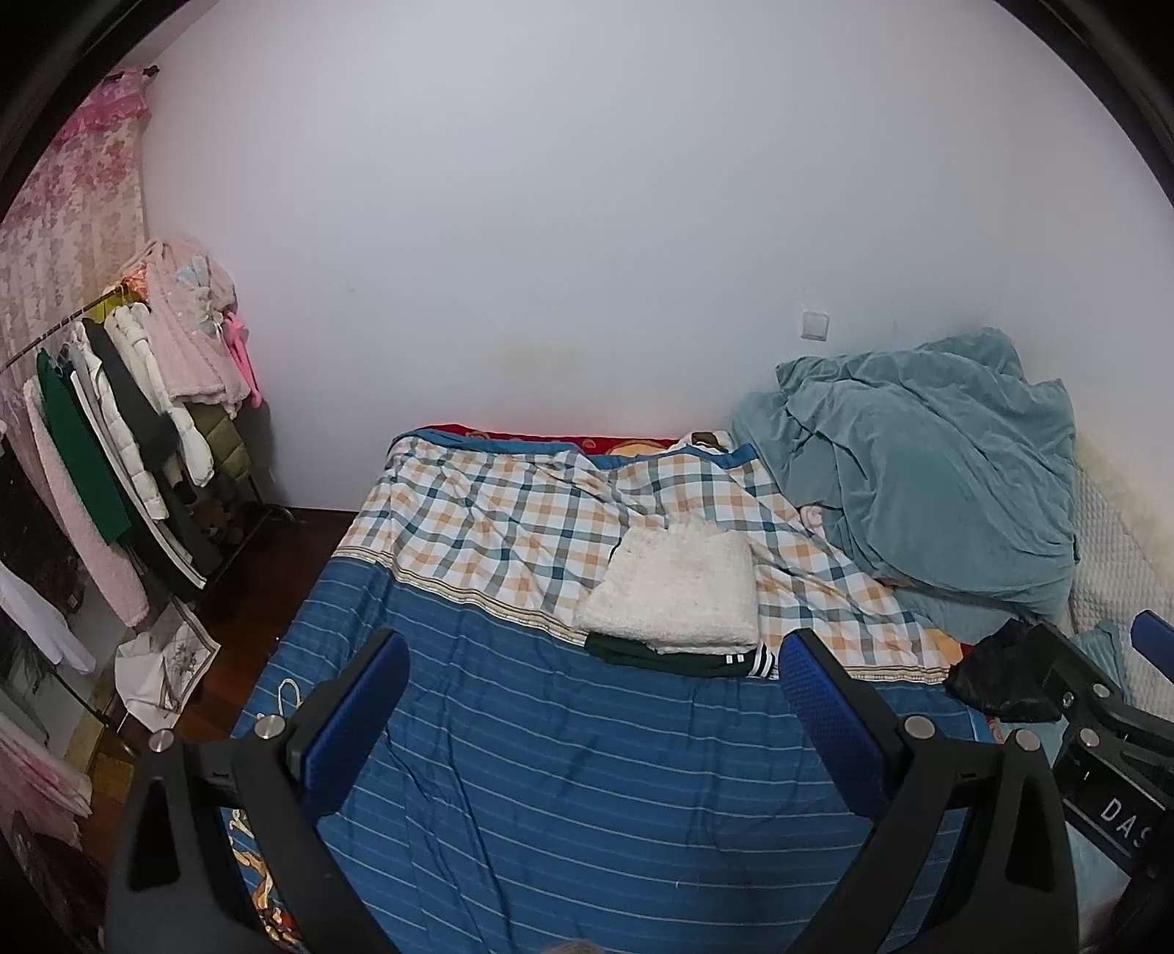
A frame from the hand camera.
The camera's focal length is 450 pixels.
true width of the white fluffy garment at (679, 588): 26.7 centimeters
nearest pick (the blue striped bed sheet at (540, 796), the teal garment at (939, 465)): The blue striped bed sheet
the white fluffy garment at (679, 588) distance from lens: 70.8 centimeters
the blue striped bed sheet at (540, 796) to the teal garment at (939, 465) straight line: 91.6 centimeters
